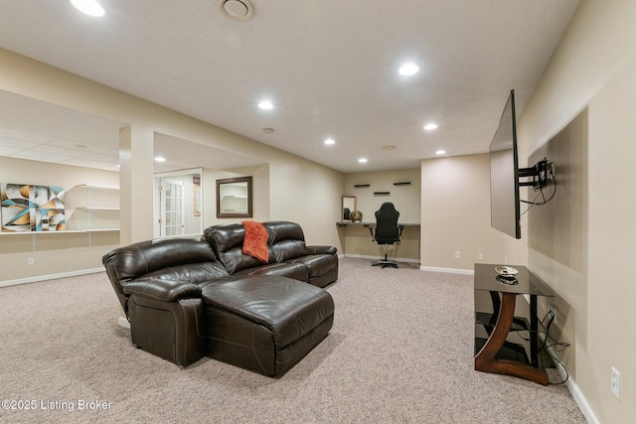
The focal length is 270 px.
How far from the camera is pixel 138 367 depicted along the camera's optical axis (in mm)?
2004

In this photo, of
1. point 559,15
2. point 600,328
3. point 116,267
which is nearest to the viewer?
point 600,328

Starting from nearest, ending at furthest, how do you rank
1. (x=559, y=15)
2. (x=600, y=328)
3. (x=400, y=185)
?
(x=600, y=328) < (x=559, y=15) < (x=400, y=185)

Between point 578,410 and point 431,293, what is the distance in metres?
2.36

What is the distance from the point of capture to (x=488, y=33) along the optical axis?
5.87 feet

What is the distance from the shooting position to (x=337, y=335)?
2535 mm

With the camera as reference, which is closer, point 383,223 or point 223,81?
point 223,81

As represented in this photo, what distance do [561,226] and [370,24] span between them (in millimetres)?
1886

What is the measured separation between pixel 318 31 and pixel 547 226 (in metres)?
2.33

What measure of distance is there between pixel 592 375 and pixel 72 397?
304 cm

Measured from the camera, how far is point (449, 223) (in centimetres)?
534

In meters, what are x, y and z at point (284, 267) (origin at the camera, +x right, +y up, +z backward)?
(-0.43, -0.73, -3.49)

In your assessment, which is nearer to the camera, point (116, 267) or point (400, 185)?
point (116, 267)

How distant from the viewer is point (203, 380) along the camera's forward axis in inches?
72.7

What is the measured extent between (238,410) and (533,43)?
3.10 metres

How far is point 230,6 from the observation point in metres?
1.55

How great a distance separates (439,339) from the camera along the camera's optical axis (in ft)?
8.09

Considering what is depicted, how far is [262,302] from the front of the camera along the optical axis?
206 cm

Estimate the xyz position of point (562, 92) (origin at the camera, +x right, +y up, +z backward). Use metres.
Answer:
(1.72, 0.84, -1.88)

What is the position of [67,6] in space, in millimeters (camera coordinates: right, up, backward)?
(-1471, 1206, -1568)

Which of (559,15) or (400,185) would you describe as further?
(400,185)

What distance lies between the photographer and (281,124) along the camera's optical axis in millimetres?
3635

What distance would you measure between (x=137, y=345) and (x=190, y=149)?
2.56 metres
